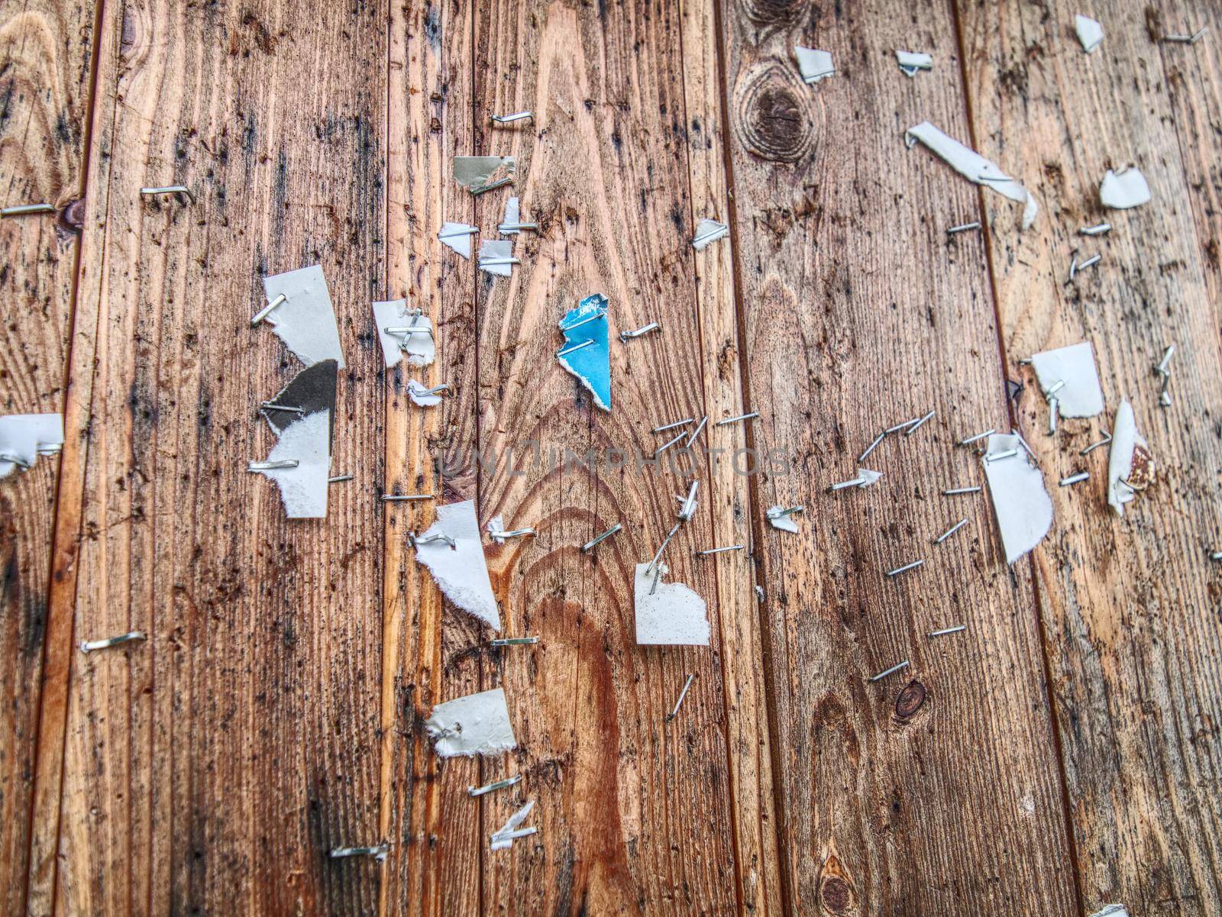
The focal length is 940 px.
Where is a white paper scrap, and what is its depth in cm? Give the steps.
Pixel: (973, 166)
Edges: (910, 127), (1038, 210)
Apparent span = sqrt((1038 - 910)**2 + (210 - 127)**2) = 153 px
True span ~ 4.6 cm
Depth = focal length * true span / apparent span = 940 * 4.6 / 153 = 28.3 cm
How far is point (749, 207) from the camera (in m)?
0.27
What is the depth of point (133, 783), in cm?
22.1
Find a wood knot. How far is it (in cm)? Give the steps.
Pixel: (775, 115)
Edges: (761, 69), (788, 161)
Apparent span = sqrt((788 - 761)**2 + (161 - 69)**2) = 96 px
True span ~ 2.8 cm
Depth = focal length * true span / apparent span = 940 * 2.8 / 96 = 27.4 cm
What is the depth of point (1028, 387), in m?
0.28
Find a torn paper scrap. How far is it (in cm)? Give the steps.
Pixel: (1017, 496)
Edges: (1003, 434), (1028, 550)
Apparent span = sqrt((1028 - 1003)**2 + (550 - 434)**2) = 119 px
True span ~ 3.4 cm
Depth = focal length * true span / apparent span = 940 * 3.4 / 119 = 26.9 cm
